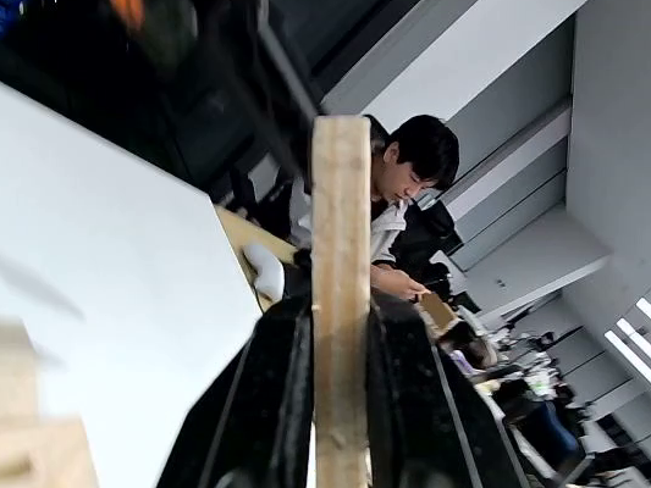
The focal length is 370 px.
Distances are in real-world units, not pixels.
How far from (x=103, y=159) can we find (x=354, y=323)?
0.55 meters

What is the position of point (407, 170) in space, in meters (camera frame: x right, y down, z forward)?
(0.216, -0.193, 0.988)

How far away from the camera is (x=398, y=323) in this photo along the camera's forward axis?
7.9 cm

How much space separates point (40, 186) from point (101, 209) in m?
0.06

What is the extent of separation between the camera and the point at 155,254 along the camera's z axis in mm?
470

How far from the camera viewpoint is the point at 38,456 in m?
0.21

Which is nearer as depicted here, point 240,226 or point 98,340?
point 98,340

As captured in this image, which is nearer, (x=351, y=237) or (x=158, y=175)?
(x=351, y=237)

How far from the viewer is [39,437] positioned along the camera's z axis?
21.4 cm

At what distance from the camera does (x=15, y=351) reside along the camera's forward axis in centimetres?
24.3

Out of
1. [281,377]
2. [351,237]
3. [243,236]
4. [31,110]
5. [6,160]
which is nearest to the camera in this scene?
[281,377]

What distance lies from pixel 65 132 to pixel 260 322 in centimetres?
54.8

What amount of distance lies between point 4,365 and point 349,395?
0.844 feet

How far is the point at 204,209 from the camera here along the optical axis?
0.66m

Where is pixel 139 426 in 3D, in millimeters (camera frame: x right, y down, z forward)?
(-149, 147, 292)

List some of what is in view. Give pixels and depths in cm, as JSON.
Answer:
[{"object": "wooden slat", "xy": [341, 208], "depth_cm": 8.7}]

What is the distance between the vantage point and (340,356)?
3.29 inches

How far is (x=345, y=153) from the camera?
0.09 meters
